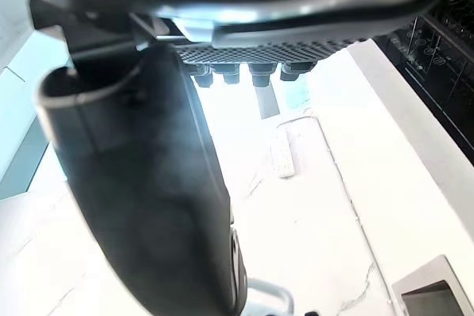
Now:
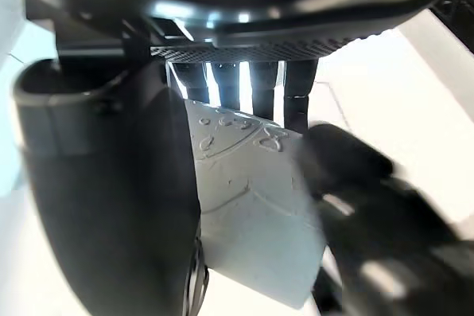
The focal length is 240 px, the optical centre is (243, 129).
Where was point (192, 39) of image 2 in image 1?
on the gripper
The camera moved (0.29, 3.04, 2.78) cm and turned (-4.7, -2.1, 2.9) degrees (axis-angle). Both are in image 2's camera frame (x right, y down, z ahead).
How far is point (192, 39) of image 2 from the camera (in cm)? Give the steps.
In image 1: it moves with the camera, so can't triangulate
Depth by eye: about 6.0 cm
